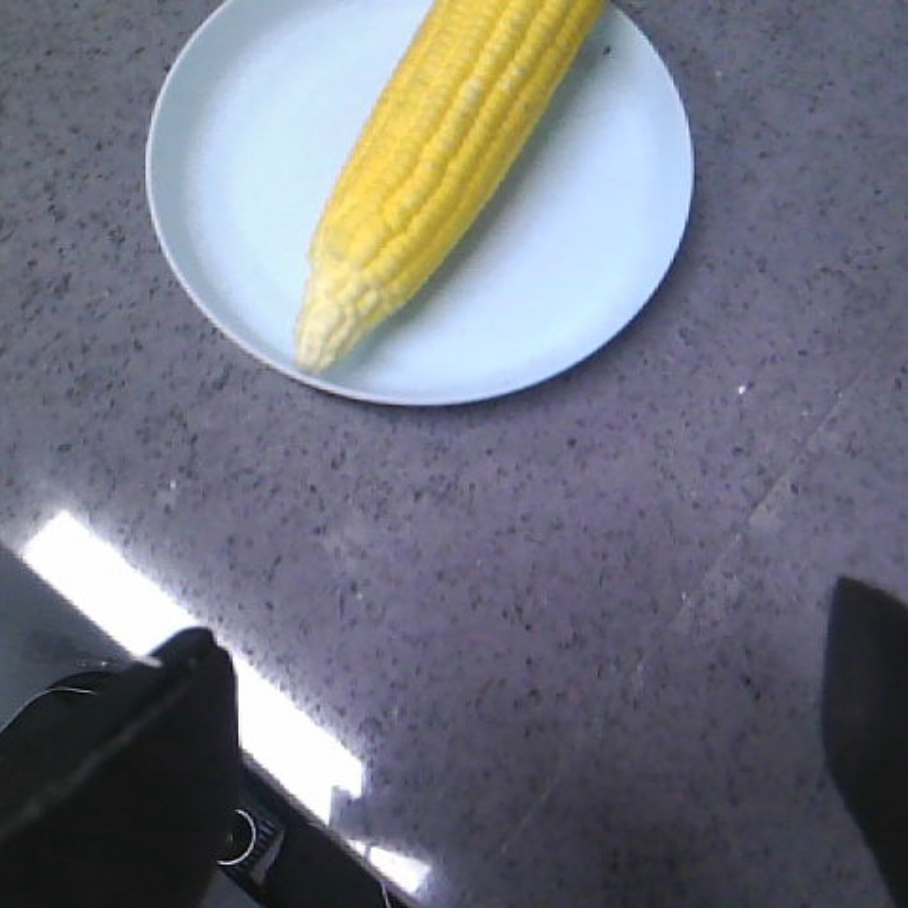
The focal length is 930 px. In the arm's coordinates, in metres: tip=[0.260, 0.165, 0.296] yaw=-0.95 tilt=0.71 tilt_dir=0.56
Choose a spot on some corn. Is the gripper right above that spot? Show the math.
Corn: pixel (464, 99)
Spot straight below the gripper: (510, 742)
Error right in the image: about -0.014 m
Error up in the image: about 0.187 m
Image right, in the arm's axes = (cos(yaw), sin(yaw)) = (cos(-0.95), sin(-0.95)) = (0.582, -0.813)
Image up, in the arm's axes = (-sin(yaw), cos(yaw)) = (0.813, 0.582)
Move = error right * image right + error up * image up = -0.014 * (0.582, -0.813) + 0.187 * (0.813, 0.582) = (0.144, 0.120) m
Target = tip + move = (0.260, 0.165) + (0.144, 0.120) = (0.404, 0.285) m
Length of the move = sqrt(0.144^2 + 0.120^2) = 0.187 m
Lined up (within 0.02 m)? 0.187 >= 0.02, so no
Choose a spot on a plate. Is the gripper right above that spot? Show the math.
Plate: pixel (271, 89)
Spot straight below the gripper: (510, 742)
Error right in the image: about -0.085 m
Error up in the image: about 0.227 m
Image right, in the arm's axes = (cos(yaw), sin(yaw)) = (cos(-0.95), sin(-0.95)) = (0.582, -0.813)
Image up, in the arm's axes = (-sin(yaw), cos(yaw)) = (0.813, 0.582)
Move = error right * image right + error up * image up = -0.085 * (0.582, -0.813) + 0.227 * (0.813, 0.582) = (0.135, 0.201) m
Target = tip + move = (0.260, 0.165) + (0.135, 0.201) = (0.395, 0.366) m
Length of the move = sqrt(0.135^2 + 0.201^2) = 0.242 m
Lined up (within 0.02 m)? 0.242 >= 0.02, so no
